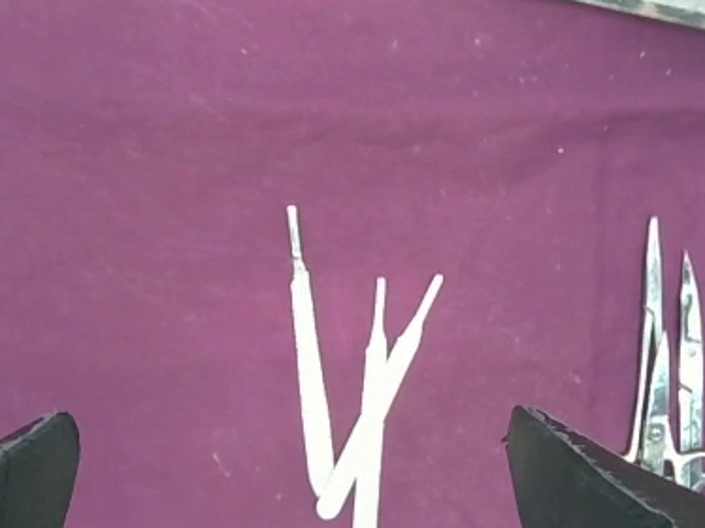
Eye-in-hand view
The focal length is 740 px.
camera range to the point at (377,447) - 34 centimetres
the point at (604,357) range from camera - 35 centimetres
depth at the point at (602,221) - 34 centimetres
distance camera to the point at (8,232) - 32 centimetres
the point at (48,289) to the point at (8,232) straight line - 3 centimetres
